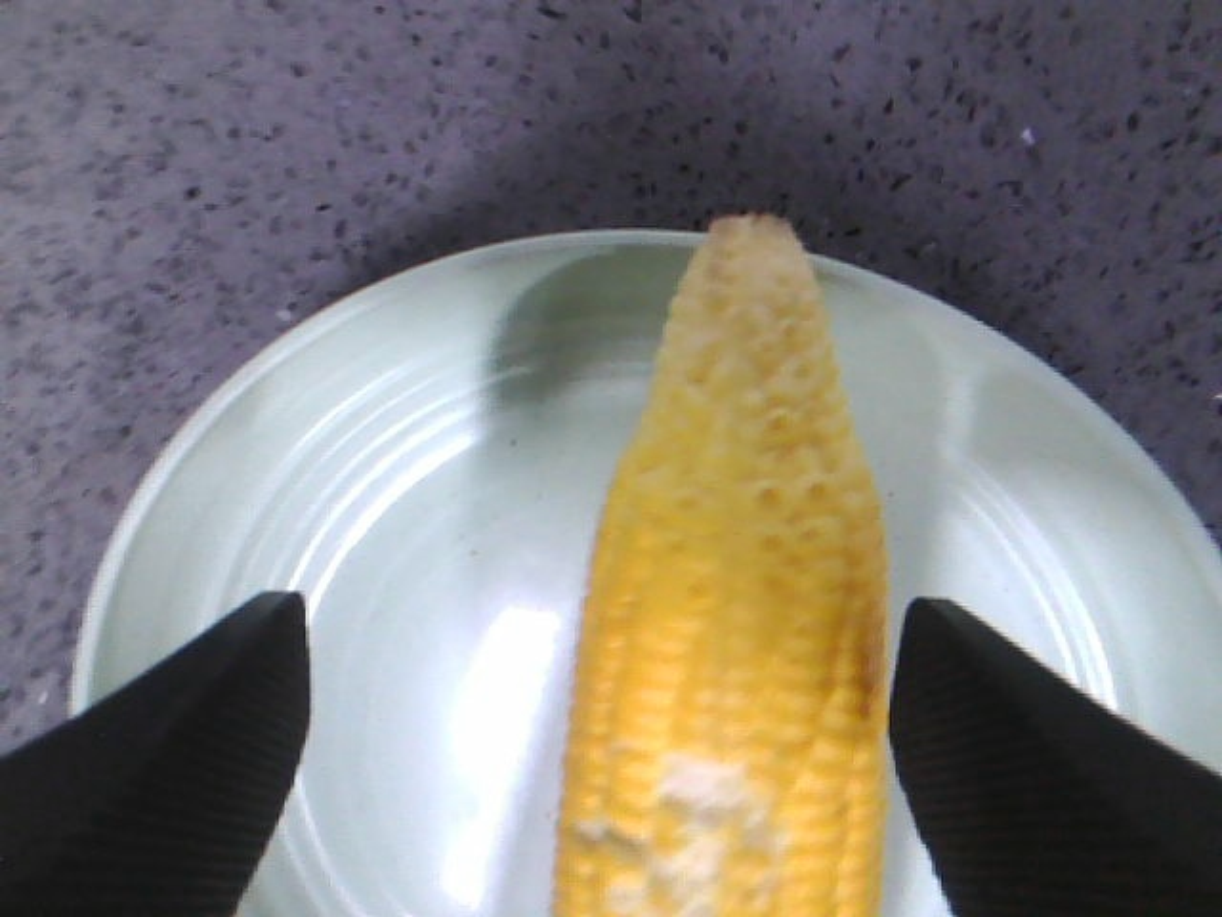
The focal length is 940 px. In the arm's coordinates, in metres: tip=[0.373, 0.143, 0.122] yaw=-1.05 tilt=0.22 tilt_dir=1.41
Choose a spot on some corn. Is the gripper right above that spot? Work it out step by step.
Corn: at (722, 755)
Where the gripper would land: (608, 662)
Error right in the picture: about 0.015 m
Error up in the picture: about 0.002 m
Picture right, in the arm's axes = (cos(yaw), sin(yaw)) = (cos(-1.05), sin(-1.05)) = (0.498, -0.867)
Picture up, in the arm's axes = (-sin(yaw), cos(yaw)) = (0.867, 0.498)
Move = error right * picture right + error up * picture up = 0.015 * (0.498, -0.867) + 0.002 * (0.867, 0.498) = (0.009, -0.012) m
Target = tip + move = (0.373, 0.143) + (0.009, -0.012) = (0.382, 0.131) m
Length of the move = sqrt(0.009^2 + (-0.012)^2) = 0.015 m
Lined up (within 0.02 m)? 0.015 < 0.02, so yes
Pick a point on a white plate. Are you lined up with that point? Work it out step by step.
White plate: at (405, 463)
Where the gripper would land: (608, 662)
Error right in the picture: about -0.042 m
Error up in the picture: about 0.014 m
Picture right, in the arm's axes = (cos(yaw), sin(yaw)) = (cos(-1.05), sin(-1.05)) = (0.498, -0.867)
Picture up, in the arm's axes = (-sin(yaw), cos(yaw)) = (0.867, 0.498)
Move = error right * picture right + error up * picture up = -0.042 * (0.498, -0.867) + 0.014 * (0.867, 0.498) = (-0.009, 0.043) m
Target = tip + move = (0.373, 0.143) + (-0.009, 0.043) = (0.364, 0.186) m
Length of the move = sqrt((-0.009)^2 + 0.043^2) = 0.044 m
Lined up (within 0.02 m)? 0.044 >= 0.02, so no
